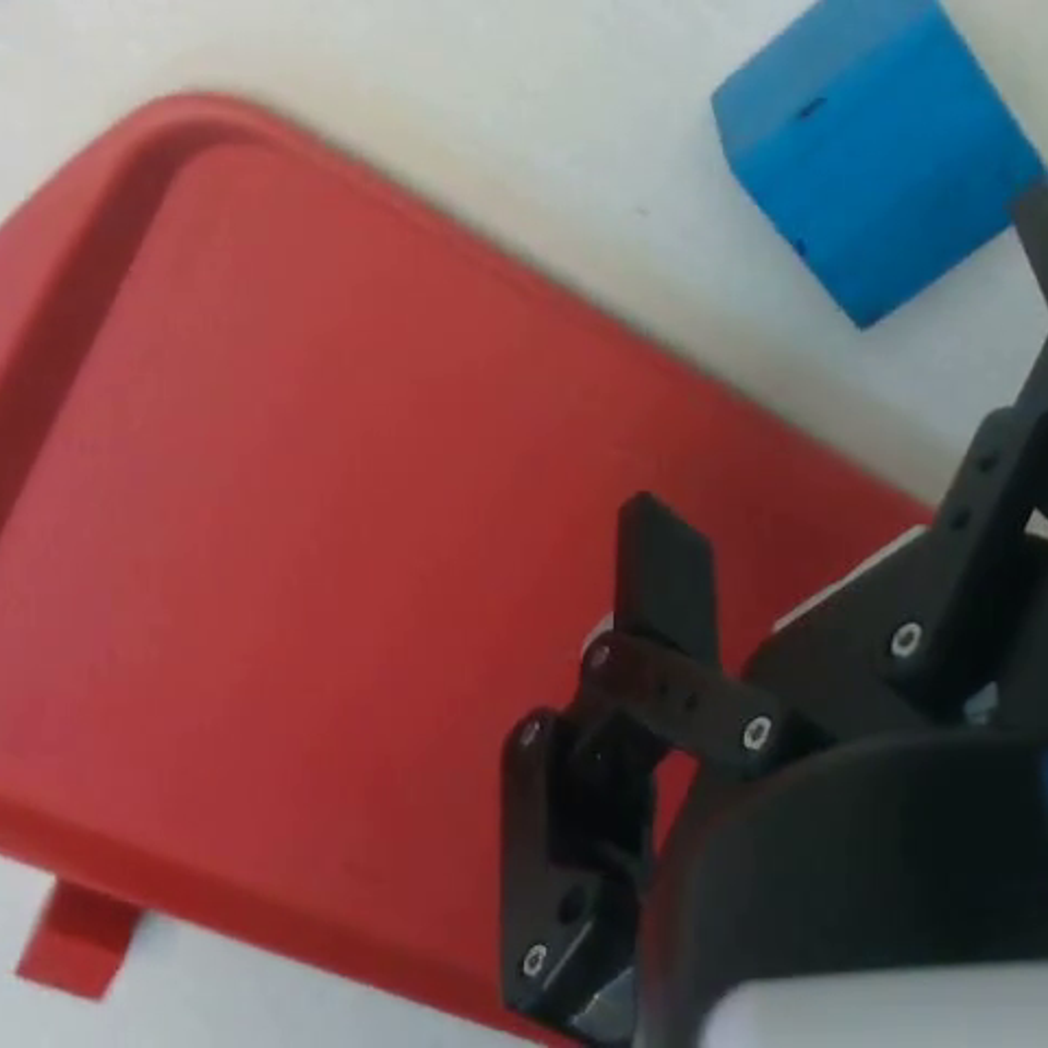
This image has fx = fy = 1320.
[request] need distance the small red block near [77, 937] to the blue cube near [883, 149]
In cm, please. Digits only.
[reply] 34.3
[request] Looking at the small red block, how wide is it? In cm, please. Digits only.
[reply] 2.9
